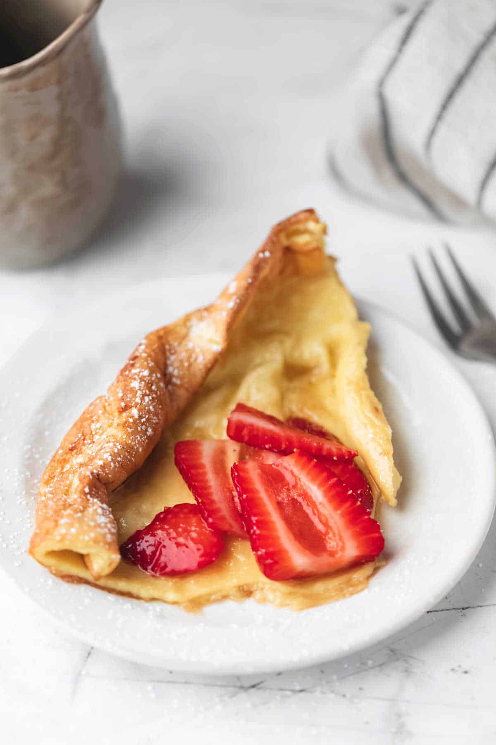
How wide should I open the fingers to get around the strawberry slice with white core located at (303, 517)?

Approximately 37 mm.

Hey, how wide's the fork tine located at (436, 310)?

Approximately 3 mm.

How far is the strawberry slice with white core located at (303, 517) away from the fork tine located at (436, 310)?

Approximately 131 mm.

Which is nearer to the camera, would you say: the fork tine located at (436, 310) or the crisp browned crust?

The crisp browned crust.

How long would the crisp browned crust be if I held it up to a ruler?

Approximately 143 mm.

